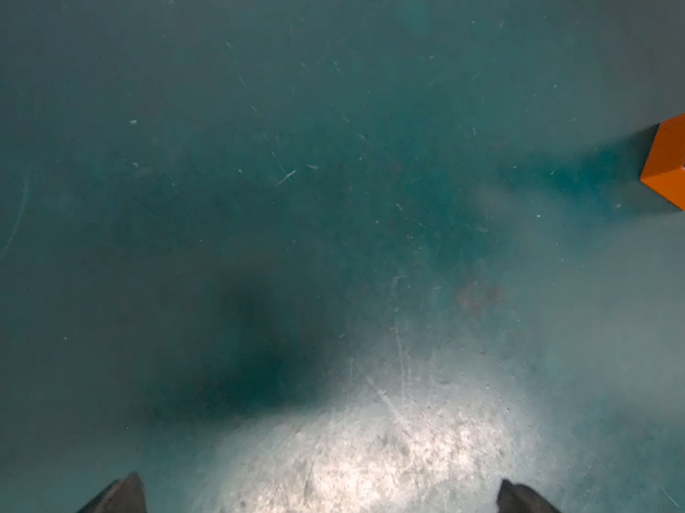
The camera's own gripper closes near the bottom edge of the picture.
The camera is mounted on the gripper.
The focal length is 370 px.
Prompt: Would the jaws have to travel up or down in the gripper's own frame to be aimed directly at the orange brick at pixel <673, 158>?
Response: up

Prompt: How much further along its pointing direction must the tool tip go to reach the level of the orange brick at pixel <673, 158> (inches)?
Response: approximately 4.4 inches

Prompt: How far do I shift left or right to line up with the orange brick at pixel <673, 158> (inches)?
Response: 6.2 inches to the right

